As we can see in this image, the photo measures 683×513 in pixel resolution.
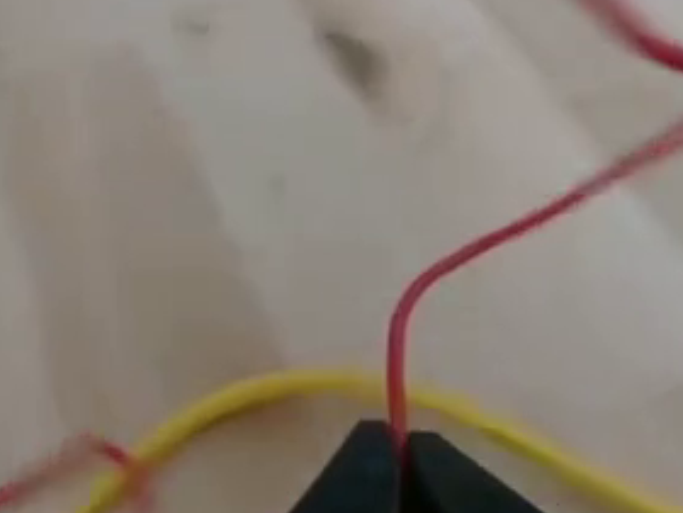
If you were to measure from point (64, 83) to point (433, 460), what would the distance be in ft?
0.506

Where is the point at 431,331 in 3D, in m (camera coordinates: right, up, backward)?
(0.018, -0.015, -0.157)

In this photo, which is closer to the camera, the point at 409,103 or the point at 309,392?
the point at 309,392

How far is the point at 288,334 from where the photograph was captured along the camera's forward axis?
0.513ft

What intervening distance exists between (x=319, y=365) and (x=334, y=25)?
105 millimetres

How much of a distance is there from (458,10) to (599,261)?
0.089m

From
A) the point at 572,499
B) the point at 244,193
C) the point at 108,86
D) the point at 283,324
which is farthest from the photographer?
the point at 108,86

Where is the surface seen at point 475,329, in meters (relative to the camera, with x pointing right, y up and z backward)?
(0.027, -0.015, -0.157)

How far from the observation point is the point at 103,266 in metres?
0.167

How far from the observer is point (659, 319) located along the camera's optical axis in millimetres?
159

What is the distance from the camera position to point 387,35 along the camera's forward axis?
0.214 meters

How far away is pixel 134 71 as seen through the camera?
205 millimetres

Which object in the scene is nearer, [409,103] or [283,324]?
[283,324]

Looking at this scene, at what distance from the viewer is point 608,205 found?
17.7 centimetres

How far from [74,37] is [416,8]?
0.093m

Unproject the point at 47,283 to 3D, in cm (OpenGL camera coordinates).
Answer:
(-6.2, -0.6, -16.5)

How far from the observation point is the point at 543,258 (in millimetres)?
168

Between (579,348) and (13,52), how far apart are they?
16.2cm

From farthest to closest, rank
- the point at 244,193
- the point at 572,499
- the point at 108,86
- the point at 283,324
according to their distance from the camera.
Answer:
the point at 108,86 > the point at 244,193 > the point at 283,324 > the point at 572,499

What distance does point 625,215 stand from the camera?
0.576 feet

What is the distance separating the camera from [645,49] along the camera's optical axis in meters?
0.211

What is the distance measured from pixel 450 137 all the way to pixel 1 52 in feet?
0.396

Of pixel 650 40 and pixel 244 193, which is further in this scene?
pixel 650 40
